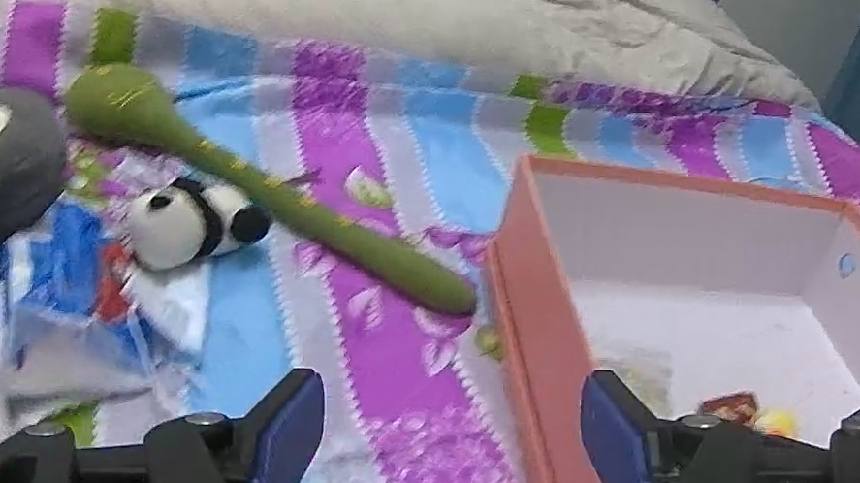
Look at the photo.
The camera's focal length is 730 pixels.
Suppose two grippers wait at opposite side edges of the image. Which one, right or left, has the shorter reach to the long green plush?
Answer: left
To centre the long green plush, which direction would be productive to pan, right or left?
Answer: left
